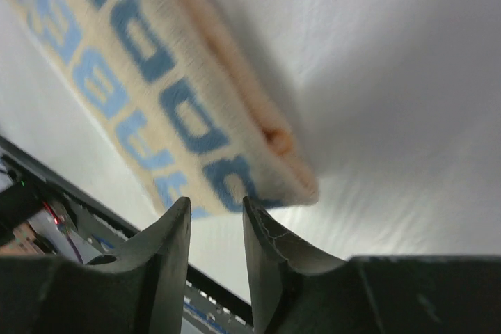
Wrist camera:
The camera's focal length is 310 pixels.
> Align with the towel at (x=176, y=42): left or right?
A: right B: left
B
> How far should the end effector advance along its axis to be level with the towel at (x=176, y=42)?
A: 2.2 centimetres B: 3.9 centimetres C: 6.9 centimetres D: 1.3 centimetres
B
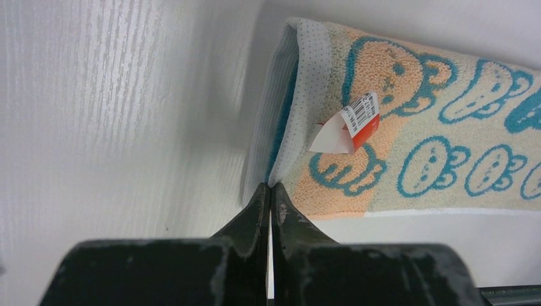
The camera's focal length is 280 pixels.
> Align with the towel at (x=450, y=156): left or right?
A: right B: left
A
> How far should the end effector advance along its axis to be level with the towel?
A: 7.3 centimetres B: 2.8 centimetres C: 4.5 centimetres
C
